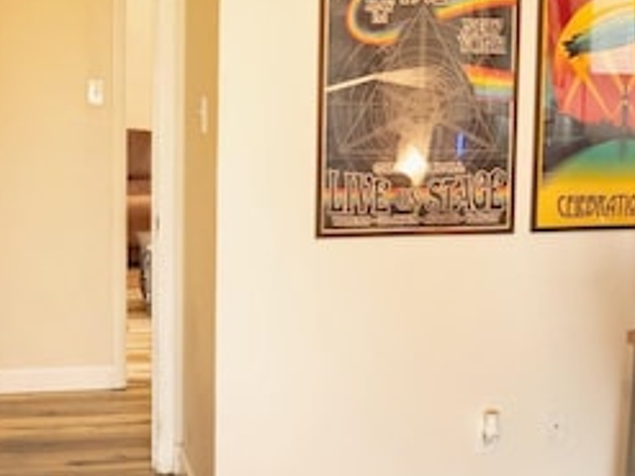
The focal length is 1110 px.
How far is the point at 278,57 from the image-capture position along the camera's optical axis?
3328mm

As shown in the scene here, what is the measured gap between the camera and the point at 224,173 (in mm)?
3354

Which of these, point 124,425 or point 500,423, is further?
point 124,425

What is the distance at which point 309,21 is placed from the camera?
10.9 feet

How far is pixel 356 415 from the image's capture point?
3.58 metres

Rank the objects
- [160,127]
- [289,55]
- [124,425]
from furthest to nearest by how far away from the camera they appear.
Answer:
1. [124,425]
2. [160,127]
3. [289,55]

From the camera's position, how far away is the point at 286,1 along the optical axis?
3299mm

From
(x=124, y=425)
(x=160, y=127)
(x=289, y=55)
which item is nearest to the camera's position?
(x=289, y=55)

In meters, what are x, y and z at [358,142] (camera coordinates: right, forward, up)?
(0.13, 3.43, 0.29)

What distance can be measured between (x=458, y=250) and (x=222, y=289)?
0.77 meters

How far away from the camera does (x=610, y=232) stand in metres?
3.71

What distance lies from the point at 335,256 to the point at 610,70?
109 centimetres

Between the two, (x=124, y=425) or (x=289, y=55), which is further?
(x=124, y=425)

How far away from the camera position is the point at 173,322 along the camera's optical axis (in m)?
4.12

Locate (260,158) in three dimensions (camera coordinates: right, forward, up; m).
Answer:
(-0.17, 3.37, 0.24)

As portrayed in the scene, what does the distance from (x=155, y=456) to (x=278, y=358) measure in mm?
1000

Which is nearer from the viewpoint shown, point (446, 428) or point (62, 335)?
point (446, 428)

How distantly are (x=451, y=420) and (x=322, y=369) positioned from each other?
18.8 inches

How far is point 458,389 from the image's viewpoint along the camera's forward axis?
3.66 m

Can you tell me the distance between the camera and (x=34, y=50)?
4.91 metres

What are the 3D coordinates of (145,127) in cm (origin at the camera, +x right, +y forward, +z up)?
(-126, 809, 81)

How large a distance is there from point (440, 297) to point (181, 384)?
3.70 feet

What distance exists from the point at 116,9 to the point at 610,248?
8.17 ft
